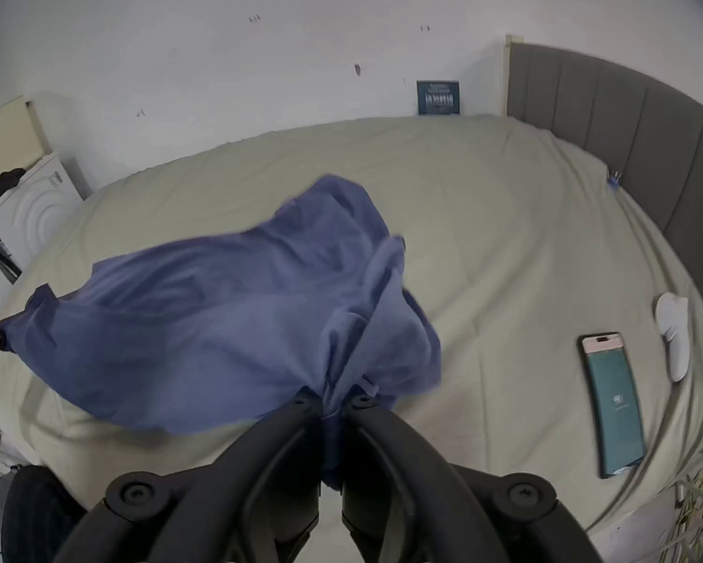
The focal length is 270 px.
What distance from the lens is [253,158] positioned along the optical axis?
0.681 metres

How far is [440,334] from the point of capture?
26.7cm

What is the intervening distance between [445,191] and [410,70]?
2.411 ft

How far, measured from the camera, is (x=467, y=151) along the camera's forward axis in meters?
0.541

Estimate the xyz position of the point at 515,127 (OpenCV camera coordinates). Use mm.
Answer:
(515, -464, 638)

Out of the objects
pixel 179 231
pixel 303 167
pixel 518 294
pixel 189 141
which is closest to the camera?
pixel 518 294

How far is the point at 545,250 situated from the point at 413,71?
0.889 m

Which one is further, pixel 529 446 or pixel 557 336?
pixel 557 336

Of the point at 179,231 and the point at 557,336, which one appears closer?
the point at 557,336

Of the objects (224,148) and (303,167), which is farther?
(224,148)

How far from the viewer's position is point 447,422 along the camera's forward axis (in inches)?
8.24

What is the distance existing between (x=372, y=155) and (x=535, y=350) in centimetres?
50.9

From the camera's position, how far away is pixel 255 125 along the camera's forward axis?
927 millimetres

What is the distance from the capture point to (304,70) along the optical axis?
784 millimetres

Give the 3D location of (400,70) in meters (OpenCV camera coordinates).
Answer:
(0.202, -0.788, 0.795)

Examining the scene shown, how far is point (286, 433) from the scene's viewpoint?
0.073 meters

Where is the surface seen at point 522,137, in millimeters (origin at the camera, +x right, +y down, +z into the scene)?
(485, -392, 578)

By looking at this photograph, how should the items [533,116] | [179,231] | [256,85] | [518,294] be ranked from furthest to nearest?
[256,85] > [533,116] > [179,231] > [518,294]

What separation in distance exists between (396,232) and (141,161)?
1.350 metres

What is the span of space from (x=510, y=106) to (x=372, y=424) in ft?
3.727

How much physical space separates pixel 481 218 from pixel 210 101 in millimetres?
1090

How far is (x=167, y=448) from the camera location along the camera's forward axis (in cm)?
19.8

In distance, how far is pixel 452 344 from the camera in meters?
0.257
